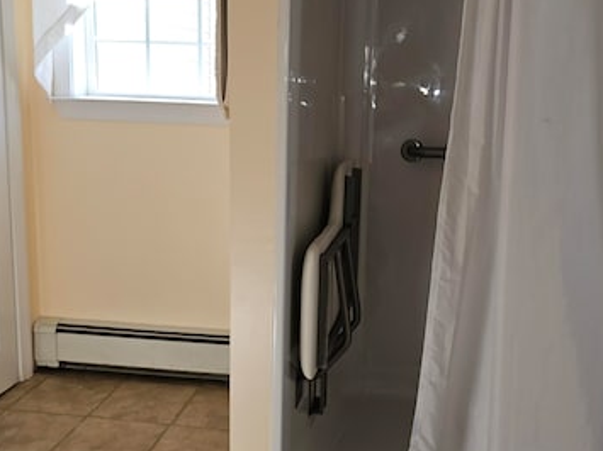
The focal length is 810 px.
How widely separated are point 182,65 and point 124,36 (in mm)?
238

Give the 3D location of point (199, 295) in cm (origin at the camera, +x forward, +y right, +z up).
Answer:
(303, -38, -26)

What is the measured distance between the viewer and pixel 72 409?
280 centimetres

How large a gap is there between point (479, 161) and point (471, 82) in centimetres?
14

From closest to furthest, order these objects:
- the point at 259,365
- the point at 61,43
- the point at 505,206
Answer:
the point at 505,206 < the point at 259,365 < the point at 61,43

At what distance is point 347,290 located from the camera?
200cm

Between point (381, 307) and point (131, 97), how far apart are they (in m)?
1.22

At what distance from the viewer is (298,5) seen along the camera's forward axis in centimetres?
159

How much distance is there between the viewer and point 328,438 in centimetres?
208

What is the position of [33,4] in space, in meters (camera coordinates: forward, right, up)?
(2.87, -0.94, 0.78)

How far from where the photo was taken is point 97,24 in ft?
9.70

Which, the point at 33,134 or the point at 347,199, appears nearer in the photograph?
the point at 347,199

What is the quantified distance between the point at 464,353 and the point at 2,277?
1.94 meters

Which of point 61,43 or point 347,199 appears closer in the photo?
point 347,199

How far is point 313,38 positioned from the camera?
5.88 ft

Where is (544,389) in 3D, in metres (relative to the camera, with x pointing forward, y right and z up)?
(1.36, 0.41, -0.28)

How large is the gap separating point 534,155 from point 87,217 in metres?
2.09

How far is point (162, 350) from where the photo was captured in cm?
303

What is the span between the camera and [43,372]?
313 cm

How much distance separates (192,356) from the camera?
3011 mm

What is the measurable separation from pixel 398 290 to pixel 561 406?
1110 mm

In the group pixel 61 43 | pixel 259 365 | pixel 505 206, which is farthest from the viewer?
pixel 61 43

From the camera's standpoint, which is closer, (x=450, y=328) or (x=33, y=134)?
(x=450, y=328)
